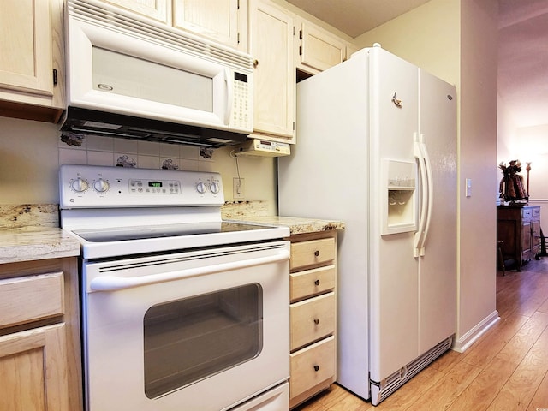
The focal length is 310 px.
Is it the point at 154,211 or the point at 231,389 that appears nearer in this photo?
the point at 231,389

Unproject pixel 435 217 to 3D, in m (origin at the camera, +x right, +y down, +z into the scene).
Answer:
(0.95, 0.07, 1.80)

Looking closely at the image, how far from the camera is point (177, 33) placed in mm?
1256

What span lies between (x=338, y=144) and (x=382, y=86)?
1.11 ft

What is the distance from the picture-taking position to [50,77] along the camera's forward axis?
3.51 ft

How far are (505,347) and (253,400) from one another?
1.84m

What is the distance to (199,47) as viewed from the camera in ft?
4.33

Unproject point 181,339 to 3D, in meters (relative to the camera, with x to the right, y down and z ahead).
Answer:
(-0.32, 0.46, 1.05)

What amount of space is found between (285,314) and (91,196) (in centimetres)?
96

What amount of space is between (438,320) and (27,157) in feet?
7.46

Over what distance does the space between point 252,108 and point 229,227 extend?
0.58 metres

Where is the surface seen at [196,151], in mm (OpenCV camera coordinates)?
(-434, -300, 1715)

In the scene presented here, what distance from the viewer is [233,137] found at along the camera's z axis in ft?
4.86

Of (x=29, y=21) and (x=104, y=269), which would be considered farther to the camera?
(x=29, y=21)

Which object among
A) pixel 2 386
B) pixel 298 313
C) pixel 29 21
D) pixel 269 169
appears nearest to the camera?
pixel 2 386

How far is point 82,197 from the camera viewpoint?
1276 mm

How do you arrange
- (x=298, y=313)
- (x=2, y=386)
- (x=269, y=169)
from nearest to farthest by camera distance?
(x=2, y=386), (x=298, y=313), (x=269, y=169)

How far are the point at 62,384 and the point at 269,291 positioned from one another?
2.30 feet

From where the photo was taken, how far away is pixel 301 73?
190 centimetres

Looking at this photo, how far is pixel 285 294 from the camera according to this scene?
1.29 meters

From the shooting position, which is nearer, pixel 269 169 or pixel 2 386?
pixel 2 386

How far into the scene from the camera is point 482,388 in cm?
160

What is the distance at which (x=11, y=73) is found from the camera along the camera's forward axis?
1004 millimetres
